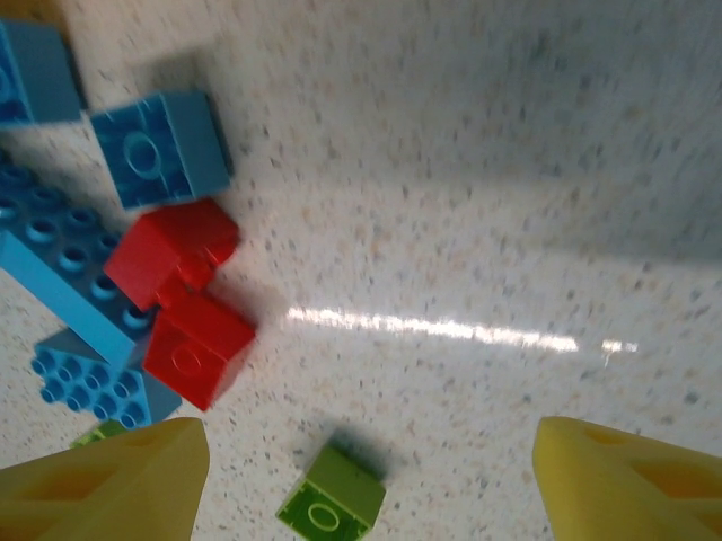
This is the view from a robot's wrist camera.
How far does the blue square brick at pixel (158, 147) lie from the point of view of this shot, in centimetres? A rough figure will do.
Answer:
13 centimetres.
camera to the spot at (271, 460) distance pls
In centimetres, please. A rough figure will do.
Answer:
20 centimetres.
Next, the distance between the blue square brick at pixel (158, 147) and the spot at (197, 267). In centimetres, please. A rough figure will do.
Answer:
4 centimetres.
Give me the depth of the long blue brick at pixel (56, 282). In centimetres, please. A rough figure will do.
Answer:
16 centimetres.
Depth to the small lime square brick at pixel (333, 502), please. In centimetres, please. A rough figure will do.
Answer:
17 centimetres.
